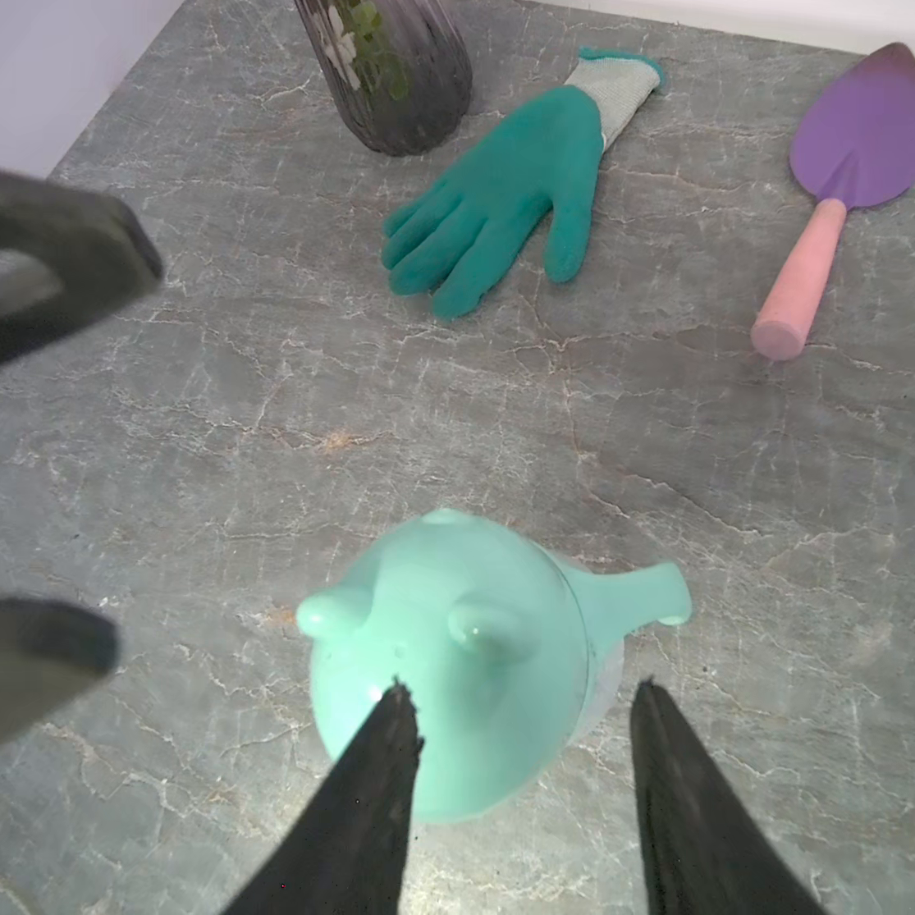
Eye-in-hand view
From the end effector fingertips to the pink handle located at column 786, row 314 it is 24.1 cm.
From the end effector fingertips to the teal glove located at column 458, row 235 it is 30.9 cm.
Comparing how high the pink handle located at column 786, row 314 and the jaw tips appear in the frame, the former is higher.
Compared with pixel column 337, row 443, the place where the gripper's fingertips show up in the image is lower.
